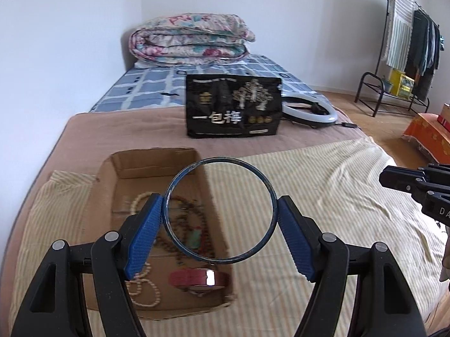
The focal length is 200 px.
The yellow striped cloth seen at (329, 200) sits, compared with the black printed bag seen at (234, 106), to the right in the photo.
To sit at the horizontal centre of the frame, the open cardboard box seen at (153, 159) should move right.
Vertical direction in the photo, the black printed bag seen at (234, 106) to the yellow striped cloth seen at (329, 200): down.
